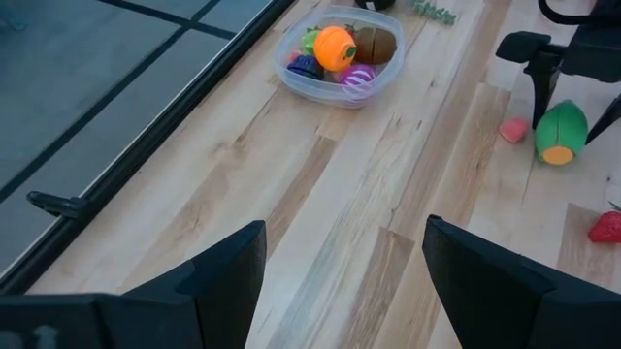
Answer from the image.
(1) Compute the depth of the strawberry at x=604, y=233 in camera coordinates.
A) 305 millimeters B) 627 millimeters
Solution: A
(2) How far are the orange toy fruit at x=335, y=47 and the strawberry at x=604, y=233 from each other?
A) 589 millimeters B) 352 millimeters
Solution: B
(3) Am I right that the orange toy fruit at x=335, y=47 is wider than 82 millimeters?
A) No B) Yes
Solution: A
